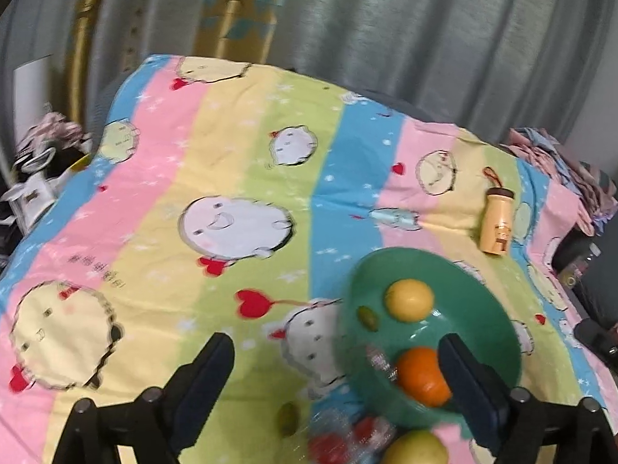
[request] Relative to the yellow-green pear, is steering to the right a move away from or toward it?
[reply] Toward.
[request] In pixel coordinates, is x of the cream bear-print bottle at (498, 225) minus x of the small green fruit at (368, 317) negative or positive?
[reply] Positive.
[request] To centre the yellow-green pear in the photo, should the camera be panned left or right?
[reply] Right.
[request] If this photo were turned upside down, which would then appear lower in it: the small green fruit at (368, 317) or the yellow-green pear?
[reply] The small green fruit.
[request] Was the camera aimed too far right to have the green bowl at (498, 309) centred?
[reply] No.
